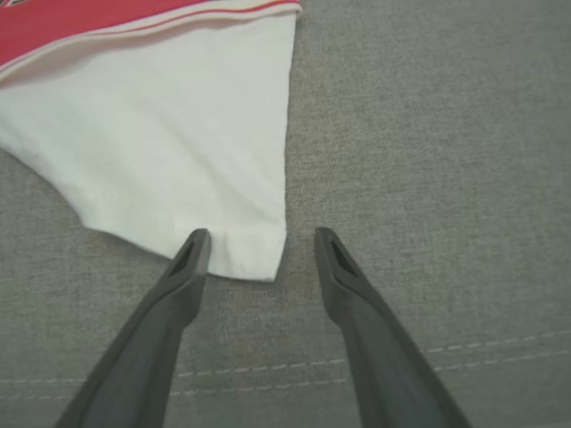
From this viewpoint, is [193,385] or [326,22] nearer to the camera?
[193,385]

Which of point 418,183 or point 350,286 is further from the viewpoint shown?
point 418,183

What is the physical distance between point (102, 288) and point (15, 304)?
0.110 feet

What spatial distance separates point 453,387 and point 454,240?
0.05 m

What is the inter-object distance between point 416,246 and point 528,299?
3.9 centimetres

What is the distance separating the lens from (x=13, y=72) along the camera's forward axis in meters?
0.10

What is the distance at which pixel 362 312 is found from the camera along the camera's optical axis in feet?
0.24

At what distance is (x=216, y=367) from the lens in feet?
0.30

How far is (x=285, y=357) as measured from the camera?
0.09 metres

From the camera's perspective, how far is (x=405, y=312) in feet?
0.32

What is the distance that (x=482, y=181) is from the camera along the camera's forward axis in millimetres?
112

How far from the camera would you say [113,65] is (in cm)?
11.6

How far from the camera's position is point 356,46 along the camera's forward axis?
134mm

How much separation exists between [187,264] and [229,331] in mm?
27

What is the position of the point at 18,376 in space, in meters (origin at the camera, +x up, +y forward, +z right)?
(-0.054, 0.085, -0.088)

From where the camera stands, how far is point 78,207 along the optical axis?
96 mm

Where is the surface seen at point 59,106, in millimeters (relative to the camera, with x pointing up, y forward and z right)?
(43, 106, -90)

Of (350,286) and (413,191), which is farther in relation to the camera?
(413,191)

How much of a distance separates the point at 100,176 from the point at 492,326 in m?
0.14

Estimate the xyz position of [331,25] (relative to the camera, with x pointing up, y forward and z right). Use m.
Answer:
(0.089, 0.139, 0.021)

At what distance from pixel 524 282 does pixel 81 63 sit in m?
0.18

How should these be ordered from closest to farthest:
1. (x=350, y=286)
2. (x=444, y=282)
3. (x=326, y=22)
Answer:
1. (x=350, y=286)
2. (x=444, y=282)
3. (x=326, y=22)

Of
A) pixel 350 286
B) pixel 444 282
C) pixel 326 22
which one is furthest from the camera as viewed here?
pixel 326 22
